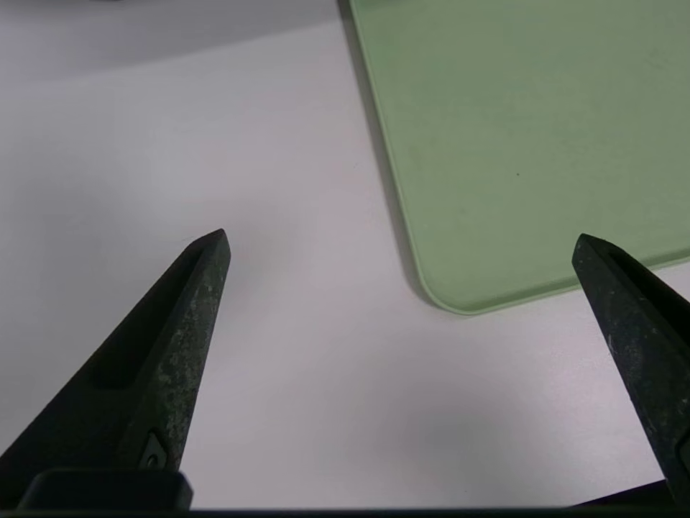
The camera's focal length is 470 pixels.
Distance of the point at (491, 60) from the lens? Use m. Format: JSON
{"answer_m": 0.328}
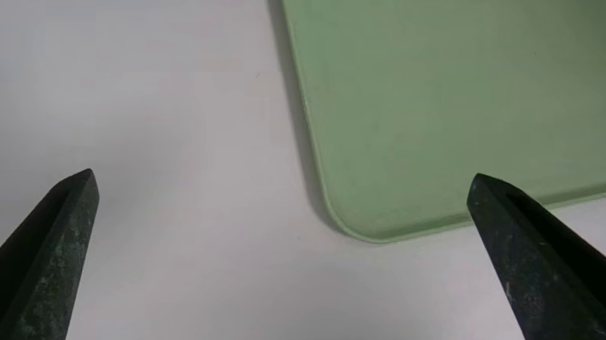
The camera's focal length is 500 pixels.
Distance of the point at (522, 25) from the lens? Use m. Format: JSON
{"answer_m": 0.343}
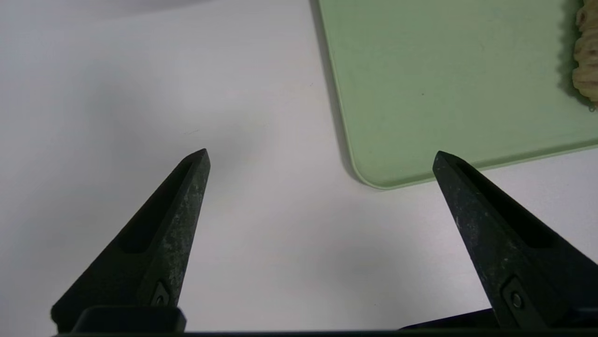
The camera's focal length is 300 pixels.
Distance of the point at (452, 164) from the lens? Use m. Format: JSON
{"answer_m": 0.113}
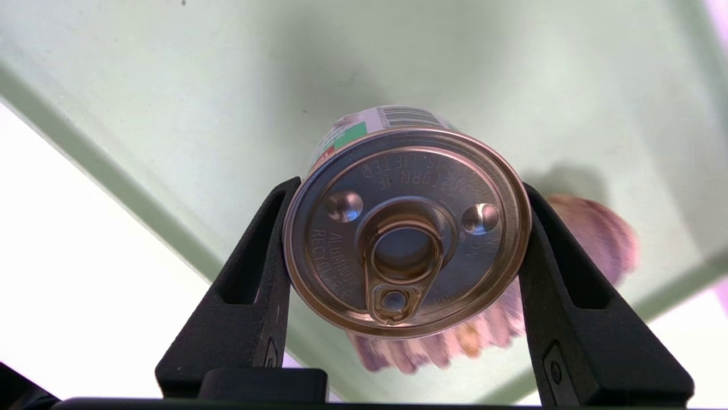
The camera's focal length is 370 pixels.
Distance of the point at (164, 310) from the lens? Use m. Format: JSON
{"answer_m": 0.213}
